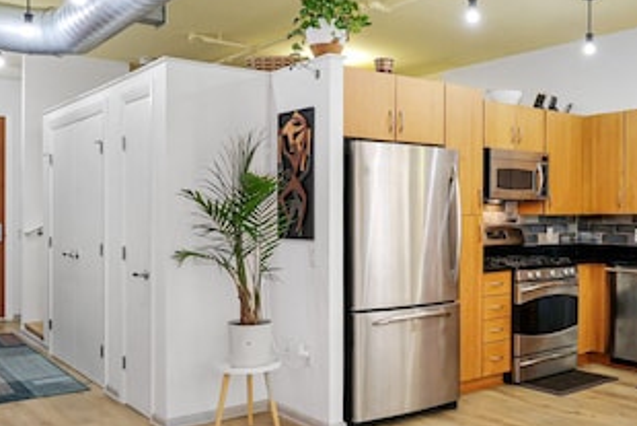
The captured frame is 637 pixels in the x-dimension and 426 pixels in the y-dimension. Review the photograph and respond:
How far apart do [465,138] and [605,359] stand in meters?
2.43

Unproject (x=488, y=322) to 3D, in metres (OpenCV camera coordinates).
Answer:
(1.30, 0.84, 5.20)

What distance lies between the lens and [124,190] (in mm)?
5106

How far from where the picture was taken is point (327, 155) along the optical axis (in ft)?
14.0

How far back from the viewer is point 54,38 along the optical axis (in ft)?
18.3

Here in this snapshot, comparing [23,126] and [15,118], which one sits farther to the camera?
[15,118]

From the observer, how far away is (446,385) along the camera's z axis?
4.63 m

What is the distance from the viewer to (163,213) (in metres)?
4.51

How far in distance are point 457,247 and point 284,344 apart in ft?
4.29

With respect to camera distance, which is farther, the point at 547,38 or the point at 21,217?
the point at 21,217

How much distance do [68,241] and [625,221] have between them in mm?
4900

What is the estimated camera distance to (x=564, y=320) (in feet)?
18.2

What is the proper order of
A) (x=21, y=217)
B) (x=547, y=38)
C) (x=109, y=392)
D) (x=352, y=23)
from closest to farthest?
(x=352, y=23) < (x=109, y=392) < (x=547, y=38) < (x=21, y=217)

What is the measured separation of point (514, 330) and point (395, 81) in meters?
2.19

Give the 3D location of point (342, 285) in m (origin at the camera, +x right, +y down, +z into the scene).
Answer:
(0.16, 0.44, 4.28)

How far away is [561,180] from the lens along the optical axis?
589cm

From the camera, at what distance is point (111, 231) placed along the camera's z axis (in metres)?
5.34

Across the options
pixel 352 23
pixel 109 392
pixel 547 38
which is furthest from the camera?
pixel 547 38

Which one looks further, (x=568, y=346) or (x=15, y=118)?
(x=15, y=118)

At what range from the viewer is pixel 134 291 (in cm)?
493

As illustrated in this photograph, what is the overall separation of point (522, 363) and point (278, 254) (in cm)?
215

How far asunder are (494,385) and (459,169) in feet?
5.60

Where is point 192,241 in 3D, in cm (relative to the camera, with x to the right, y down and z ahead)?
(-76, 18, 459)
